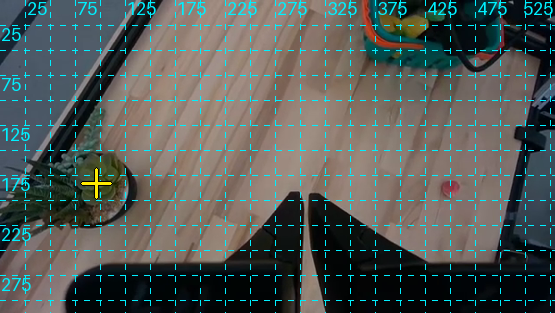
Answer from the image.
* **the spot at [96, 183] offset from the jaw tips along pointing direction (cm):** 23.2
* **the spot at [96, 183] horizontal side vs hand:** left
